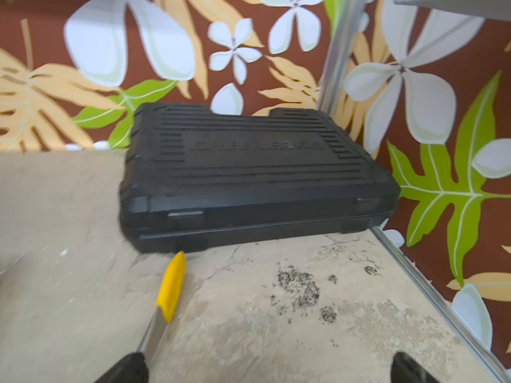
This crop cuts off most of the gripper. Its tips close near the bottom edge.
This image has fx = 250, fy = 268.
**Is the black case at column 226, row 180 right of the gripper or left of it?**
From what I can see, left.

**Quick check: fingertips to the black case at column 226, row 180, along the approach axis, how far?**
Close to 0.225 metres.

